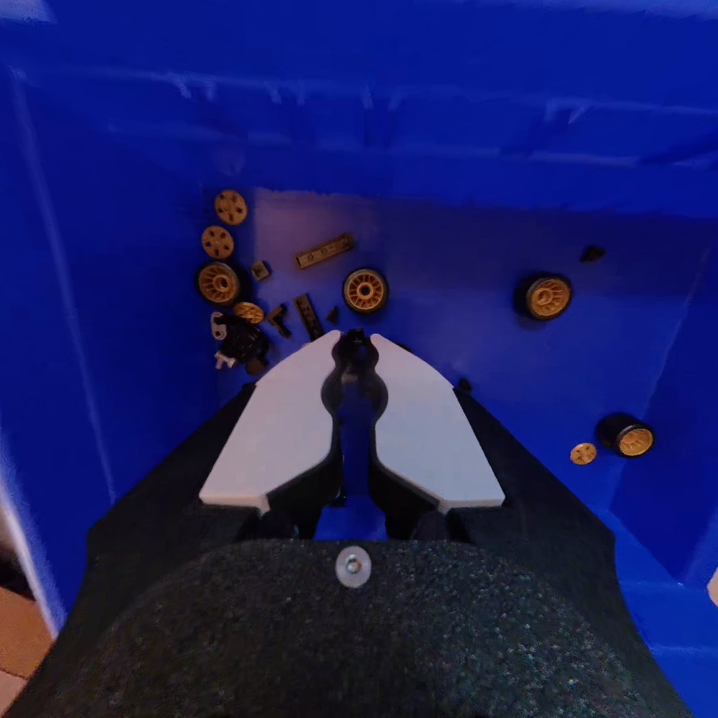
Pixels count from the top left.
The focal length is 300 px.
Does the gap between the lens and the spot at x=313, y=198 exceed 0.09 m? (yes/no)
yes
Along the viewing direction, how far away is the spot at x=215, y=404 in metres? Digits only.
0.18
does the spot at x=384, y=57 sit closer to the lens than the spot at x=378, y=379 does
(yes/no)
yes
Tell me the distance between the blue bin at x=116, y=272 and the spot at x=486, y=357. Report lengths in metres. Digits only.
0.18
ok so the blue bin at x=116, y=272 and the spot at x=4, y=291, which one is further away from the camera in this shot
blue bin at x=116, y=272
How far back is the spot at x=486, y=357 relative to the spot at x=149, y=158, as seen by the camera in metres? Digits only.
0.06
